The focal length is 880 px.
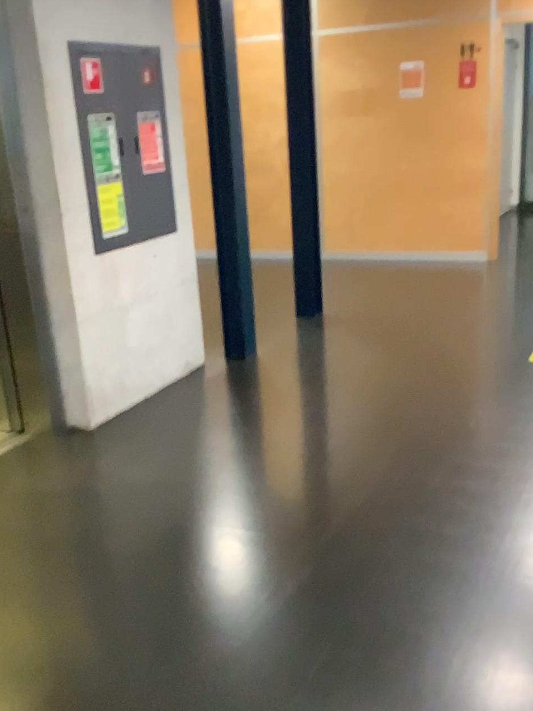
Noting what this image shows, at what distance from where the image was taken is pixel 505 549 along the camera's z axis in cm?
297

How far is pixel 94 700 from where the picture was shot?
2303 mm

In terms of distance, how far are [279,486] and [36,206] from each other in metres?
1.73

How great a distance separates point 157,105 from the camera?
485 cm

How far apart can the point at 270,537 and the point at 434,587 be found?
0.66 m

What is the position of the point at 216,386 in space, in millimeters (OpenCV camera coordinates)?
(-281, 175, 4909)

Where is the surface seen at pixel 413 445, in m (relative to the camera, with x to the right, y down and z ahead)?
(0.66, 0.40, 3.93)

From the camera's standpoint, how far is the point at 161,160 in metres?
4.90

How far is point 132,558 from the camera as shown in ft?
10.1

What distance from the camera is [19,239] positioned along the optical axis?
414 cm

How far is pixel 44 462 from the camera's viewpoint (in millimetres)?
4036

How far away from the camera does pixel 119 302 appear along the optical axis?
459 cm

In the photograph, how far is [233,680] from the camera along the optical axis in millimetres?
2359

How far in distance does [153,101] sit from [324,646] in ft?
10.8

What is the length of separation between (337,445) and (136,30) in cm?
238

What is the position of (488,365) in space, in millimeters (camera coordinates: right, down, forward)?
(1247, 58, 4930)
